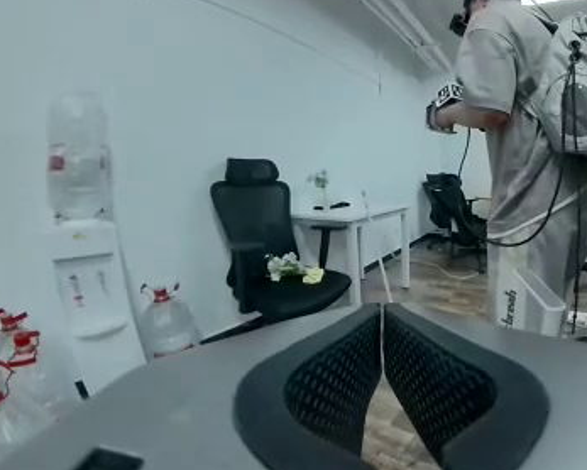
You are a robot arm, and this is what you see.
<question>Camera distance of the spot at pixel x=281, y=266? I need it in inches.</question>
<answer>59.2</answer>
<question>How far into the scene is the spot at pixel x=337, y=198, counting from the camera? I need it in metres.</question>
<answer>2.242</answer>
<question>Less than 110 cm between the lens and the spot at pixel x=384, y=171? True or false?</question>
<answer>false</answer>
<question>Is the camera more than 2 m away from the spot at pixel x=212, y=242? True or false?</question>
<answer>false</answer>
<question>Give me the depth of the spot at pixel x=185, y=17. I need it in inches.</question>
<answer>47.7</answer>
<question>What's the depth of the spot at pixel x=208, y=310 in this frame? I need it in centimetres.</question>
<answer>161.6</answer>
